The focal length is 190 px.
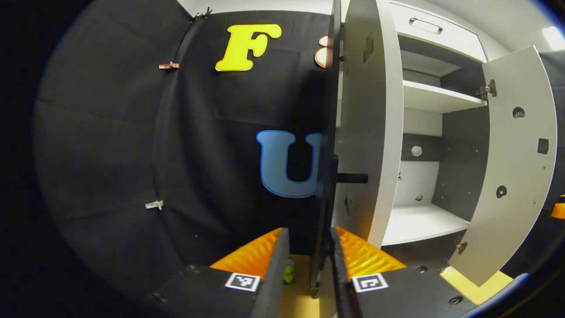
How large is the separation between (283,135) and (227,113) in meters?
0.231

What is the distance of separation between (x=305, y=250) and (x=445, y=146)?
0.728 m

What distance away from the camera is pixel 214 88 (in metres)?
0.641

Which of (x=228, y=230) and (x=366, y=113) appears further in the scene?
(x=228, y=230)

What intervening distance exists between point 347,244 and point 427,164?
0.621 metres

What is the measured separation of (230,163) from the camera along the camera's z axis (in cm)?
67.7

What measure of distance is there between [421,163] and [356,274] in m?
0.627

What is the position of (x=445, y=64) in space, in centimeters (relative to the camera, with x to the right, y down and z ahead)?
(50.3, -32.8, 34.7)

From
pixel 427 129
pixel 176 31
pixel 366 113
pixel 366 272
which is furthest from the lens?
pixel 176 31

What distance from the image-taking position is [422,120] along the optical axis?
49.2 centimetres

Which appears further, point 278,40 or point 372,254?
point 278,40

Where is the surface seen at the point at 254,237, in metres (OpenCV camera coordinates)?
(-0.124, 0.372, 0.714)

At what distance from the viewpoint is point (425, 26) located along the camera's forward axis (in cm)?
25.0

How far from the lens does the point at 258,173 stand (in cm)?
67.9

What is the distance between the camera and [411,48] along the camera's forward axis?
0.334 metres

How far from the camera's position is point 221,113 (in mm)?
654

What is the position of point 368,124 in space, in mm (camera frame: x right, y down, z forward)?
(81, -36, 161)

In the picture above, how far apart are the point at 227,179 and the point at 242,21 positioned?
2.528ft

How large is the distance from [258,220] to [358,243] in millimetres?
650

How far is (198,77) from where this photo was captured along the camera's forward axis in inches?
24.93

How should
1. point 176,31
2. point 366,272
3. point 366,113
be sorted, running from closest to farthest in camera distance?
point 366,272 < point 366,113 < point 176,31

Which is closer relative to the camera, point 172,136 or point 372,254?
point 372,254

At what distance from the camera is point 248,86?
641 millimetres
